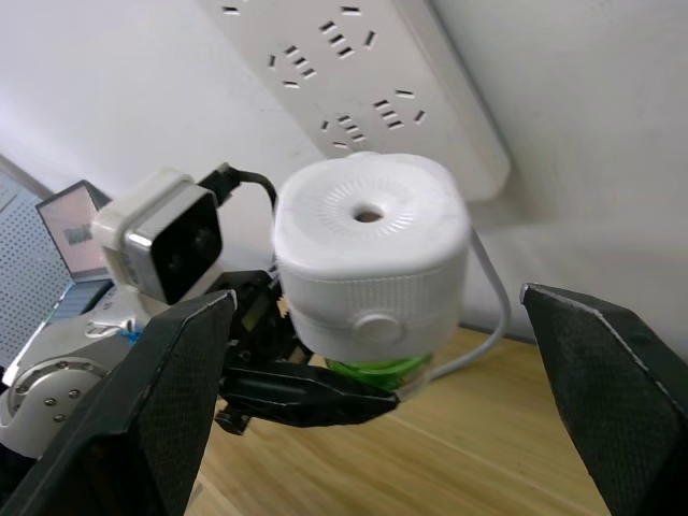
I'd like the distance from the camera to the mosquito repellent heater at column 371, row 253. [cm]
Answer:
10.3 centimetres
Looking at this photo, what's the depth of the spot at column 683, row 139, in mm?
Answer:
162 millimetres
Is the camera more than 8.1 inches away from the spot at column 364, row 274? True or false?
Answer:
false
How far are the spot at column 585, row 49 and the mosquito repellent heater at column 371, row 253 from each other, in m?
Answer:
0.126 metres
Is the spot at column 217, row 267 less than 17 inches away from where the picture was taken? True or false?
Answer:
true
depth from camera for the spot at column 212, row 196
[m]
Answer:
0.176 metres
